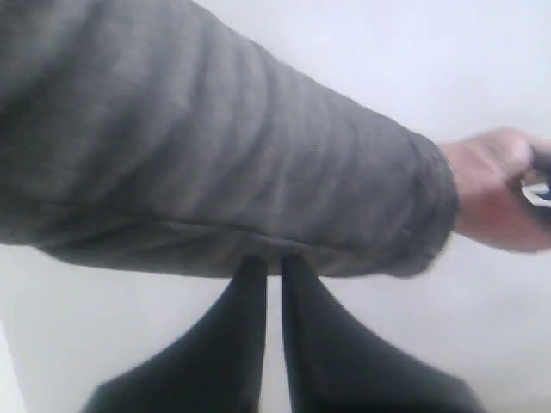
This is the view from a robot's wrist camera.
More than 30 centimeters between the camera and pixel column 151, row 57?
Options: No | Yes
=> No
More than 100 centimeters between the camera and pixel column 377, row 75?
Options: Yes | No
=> No
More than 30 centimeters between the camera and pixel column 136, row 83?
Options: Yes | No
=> No
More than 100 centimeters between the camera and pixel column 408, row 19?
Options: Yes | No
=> No
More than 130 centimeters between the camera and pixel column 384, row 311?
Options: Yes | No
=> No
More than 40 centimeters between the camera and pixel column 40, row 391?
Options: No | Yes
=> Yes
